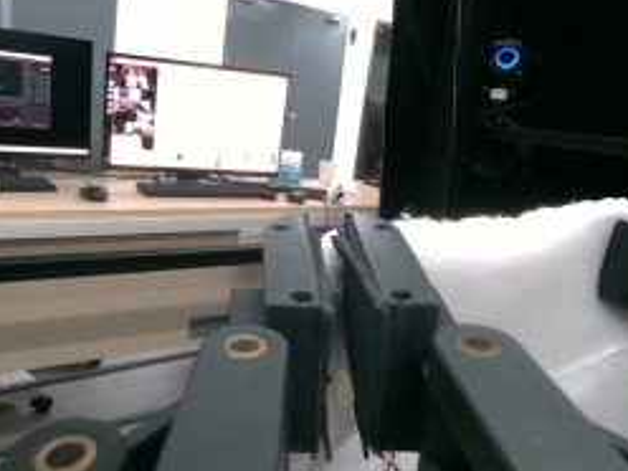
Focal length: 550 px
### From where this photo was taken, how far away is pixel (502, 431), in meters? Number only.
0.056

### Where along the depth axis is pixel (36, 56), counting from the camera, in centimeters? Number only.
148.2

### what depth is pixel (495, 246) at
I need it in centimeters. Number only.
14.2

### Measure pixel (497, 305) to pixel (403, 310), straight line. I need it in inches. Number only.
2.8

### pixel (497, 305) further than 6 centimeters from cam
yes

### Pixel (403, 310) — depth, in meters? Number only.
0.077

